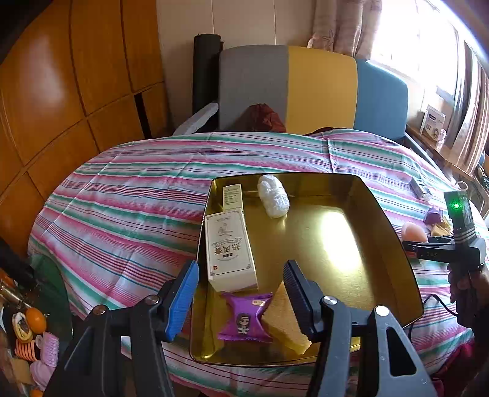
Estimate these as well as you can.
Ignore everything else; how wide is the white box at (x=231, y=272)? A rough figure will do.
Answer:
About 51 mm.
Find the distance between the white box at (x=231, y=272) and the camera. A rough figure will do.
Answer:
About 193 mm.
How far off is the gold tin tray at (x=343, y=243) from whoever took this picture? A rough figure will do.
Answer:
About 270 mm.
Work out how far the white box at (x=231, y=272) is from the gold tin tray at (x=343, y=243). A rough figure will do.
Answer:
About 194 mm.
